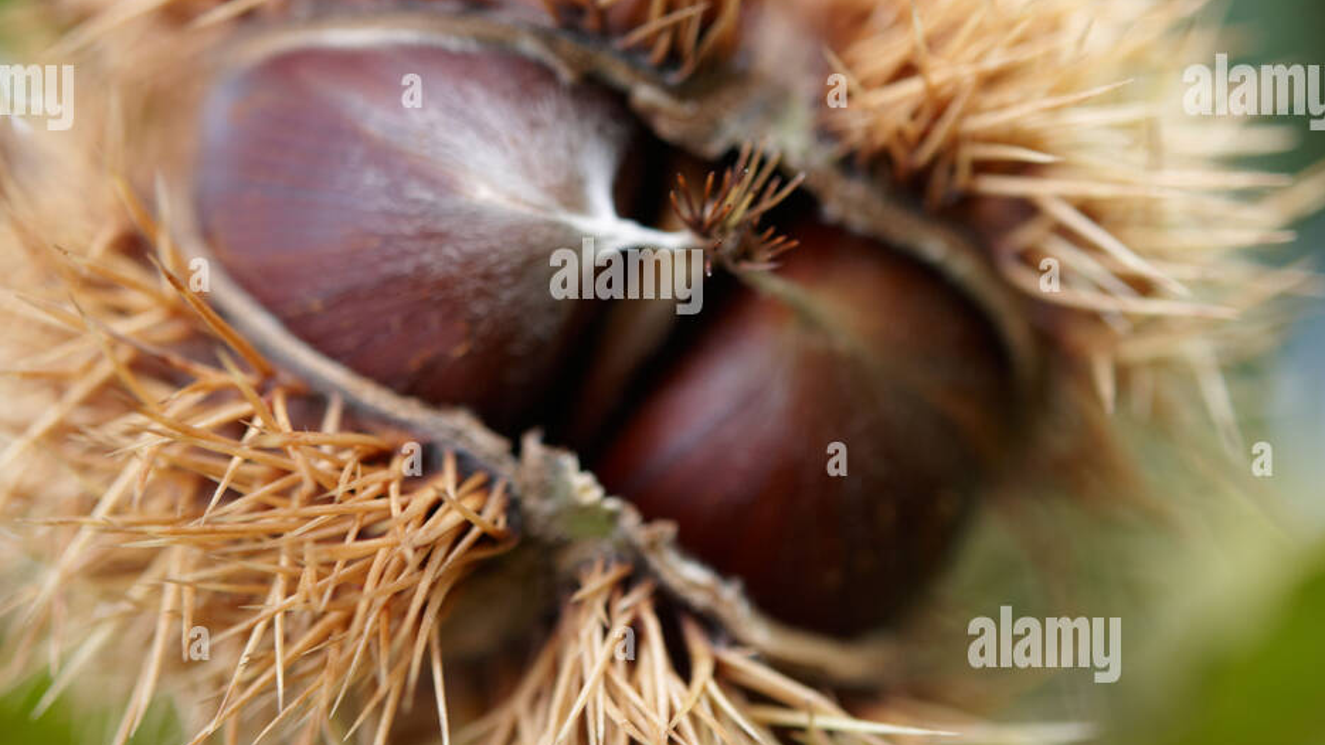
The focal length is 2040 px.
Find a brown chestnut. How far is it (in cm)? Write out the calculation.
Location: (415, 206)
Opposite edges: (201, 114), (584, 305)
Span in pixels = sqrt((584 - 201)^2 + (305 - 114)^2) = 428 px
Real span ≈ 2.6 cm
Distance from the camera = focal length * real span / span in pixels = 2040 * 2.6 / 428 = 12.4 cm
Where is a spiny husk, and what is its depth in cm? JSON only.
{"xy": [367, 608], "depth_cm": 11.6}
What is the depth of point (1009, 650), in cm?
15.0
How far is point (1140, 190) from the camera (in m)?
0.132
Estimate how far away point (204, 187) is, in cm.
13.0
